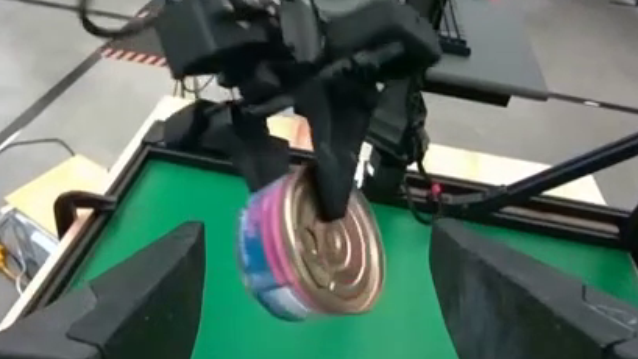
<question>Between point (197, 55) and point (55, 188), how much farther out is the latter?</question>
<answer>It's 122.7 centimeters deeper.</answer>
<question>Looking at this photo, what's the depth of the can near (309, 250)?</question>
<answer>Roughly 26.3 centimeters from the viewpoint.</answer>
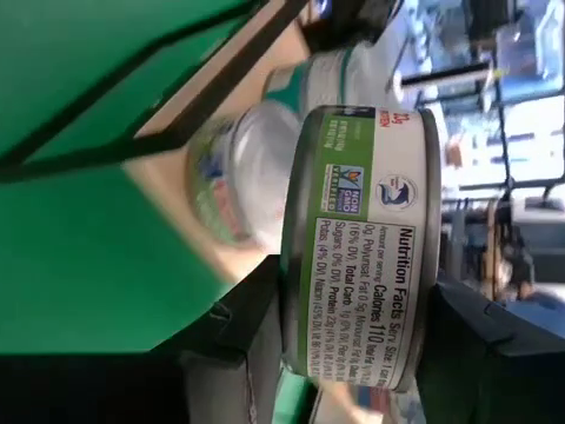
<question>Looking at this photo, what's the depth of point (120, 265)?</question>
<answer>Roughly 33.9 centimeters from the viewpoint.</answer>
